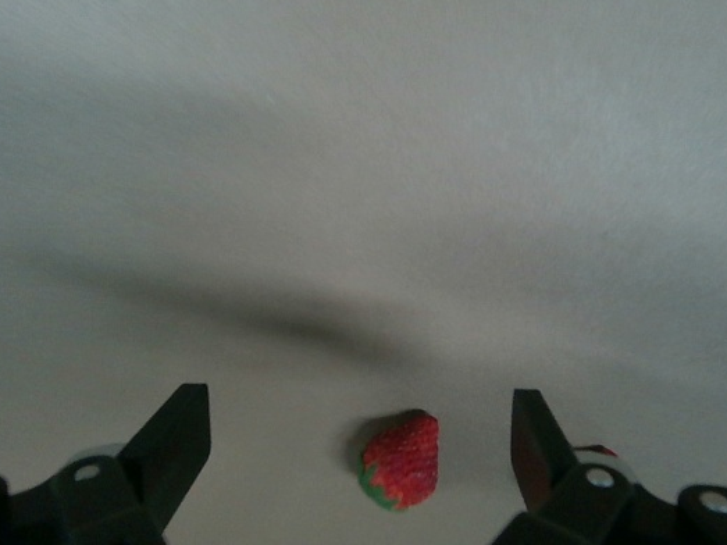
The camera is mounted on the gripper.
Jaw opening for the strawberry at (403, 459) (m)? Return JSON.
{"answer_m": 0.030}
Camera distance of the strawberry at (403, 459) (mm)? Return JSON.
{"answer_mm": 210}
